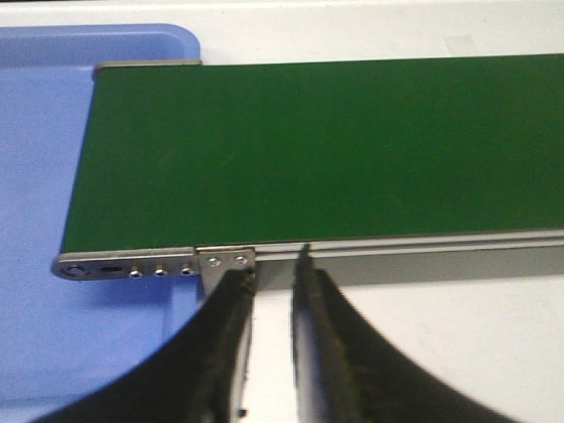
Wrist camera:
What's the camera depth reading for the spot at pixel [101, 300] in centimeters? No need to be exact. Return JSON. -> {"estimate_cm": 33}
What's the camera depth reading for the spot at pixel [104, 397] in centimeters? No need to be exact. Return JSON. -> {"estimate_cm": 7}
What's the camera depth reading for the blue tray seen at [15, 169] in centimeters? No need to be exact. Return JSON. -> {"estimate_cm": 38}
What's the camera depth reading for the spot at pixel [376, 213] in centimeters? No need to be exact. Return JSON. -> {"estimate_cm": 30}
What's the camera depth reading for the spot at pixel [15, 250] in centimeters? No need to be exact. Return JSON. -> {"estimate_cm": 35}
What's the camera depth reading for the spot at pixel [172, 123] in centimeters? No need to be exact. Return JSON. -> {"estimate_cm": 33}
